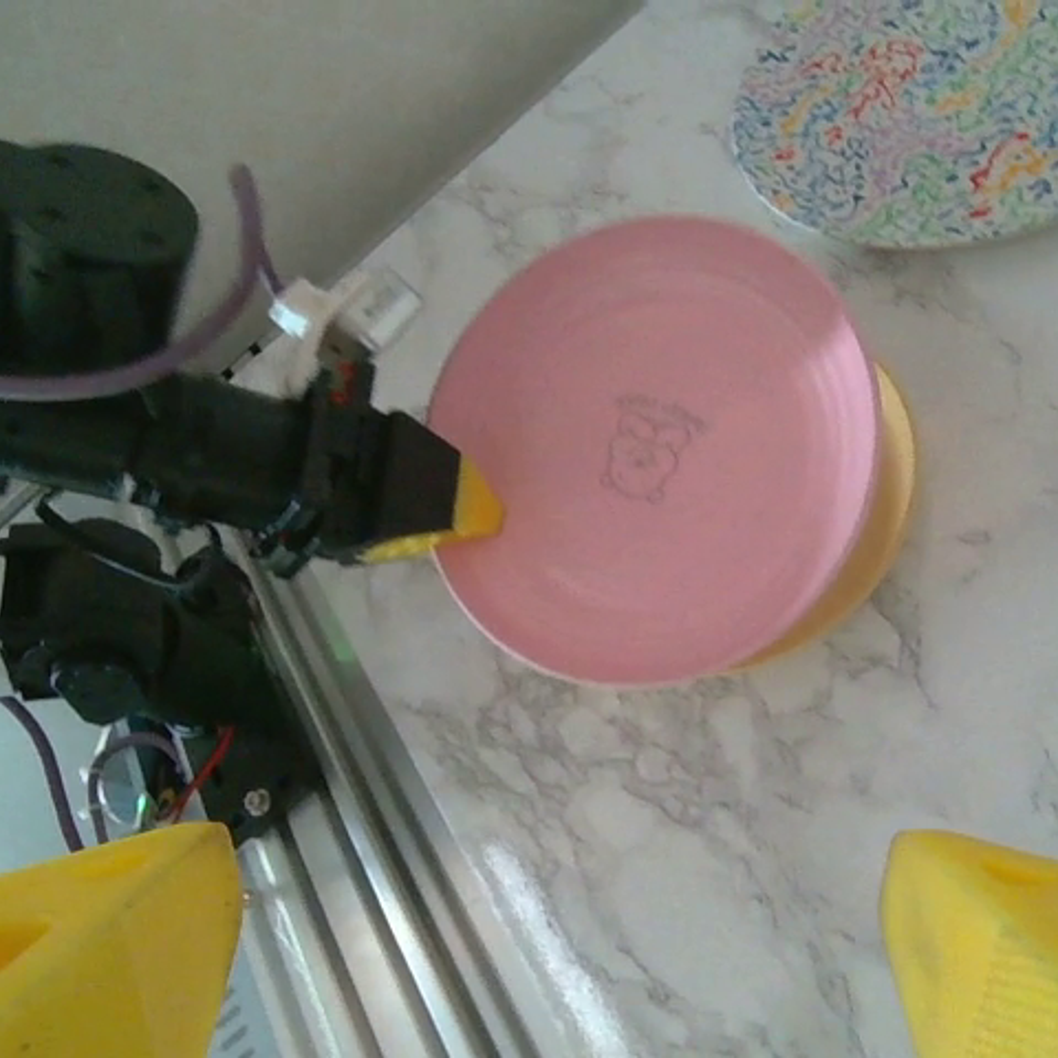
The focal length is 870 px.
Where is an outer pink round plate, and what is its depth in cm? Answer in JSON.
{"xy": [660, 397], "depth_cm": 37.7}
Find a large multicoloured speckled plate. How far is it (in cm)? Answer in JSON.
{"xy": [900, 122], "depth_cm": 47.7}
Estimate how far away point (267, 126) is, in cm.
62.8
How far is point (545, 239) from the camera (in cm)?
57.6
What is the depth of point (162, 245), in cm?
26.8
